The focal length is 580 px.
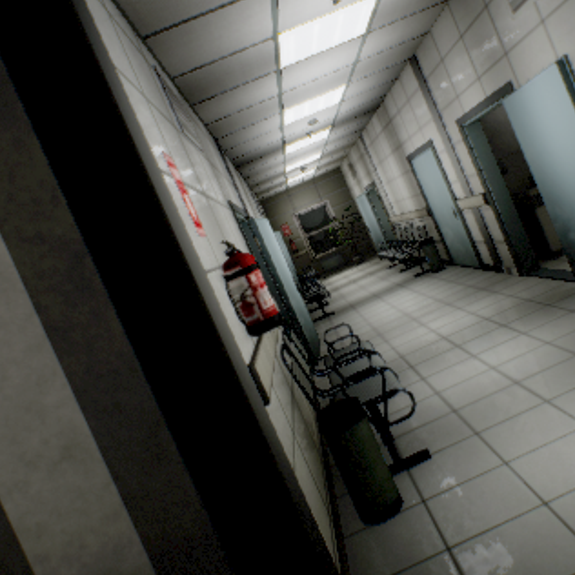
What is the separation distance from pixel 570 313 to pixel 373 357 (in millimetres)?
1906

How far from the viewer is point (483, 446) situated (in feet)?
11.5

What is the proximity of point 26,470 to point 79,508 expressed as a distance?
0.76 ft

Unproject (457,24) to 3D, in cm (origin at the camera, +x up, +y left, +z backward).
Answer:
(286, -186, -604)

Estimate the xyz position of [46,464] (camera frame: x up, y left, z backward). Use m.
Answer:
(-0.63, 0.85, -2.20)

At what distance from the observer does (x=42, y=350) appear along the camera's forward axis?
217 centimetres

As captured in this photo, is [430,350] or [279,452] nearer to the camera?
[279,452]

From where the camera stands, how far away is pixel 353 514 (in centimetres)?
345

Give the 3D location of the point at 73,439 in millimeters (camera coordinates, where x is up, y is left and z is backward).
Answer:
(-537, 756, -2193)

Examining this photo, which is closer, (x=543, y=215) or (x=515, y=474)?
(x=515, y=474)

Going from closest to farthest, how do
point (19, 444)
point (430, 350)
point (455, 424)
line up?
point (19, 444) → point (455, 424) → point (430, 350)

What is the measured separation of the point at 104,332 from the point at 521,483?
2.18 metres

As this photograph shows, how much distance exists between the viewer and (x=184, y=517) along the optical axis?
2212 millimetres

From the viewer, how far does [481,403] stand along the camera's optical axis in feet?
13.5

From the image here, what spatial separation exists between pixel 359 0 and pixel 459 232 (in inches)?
202

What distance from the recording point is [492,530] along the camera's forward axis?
271 cm

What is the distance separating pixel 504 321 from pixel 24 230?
484 centimetres

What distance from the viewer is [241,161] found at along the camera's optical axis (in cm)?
1048

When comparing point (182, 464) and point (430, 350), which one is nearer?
point (182, 464)

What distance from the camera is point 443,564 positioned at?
2.64m

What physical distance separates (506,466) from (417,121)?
6.86 meters

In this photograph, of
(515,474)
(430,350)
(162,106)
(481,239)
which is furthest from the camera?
(481,239)

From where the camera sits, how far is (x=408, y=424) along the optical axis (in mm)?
4346
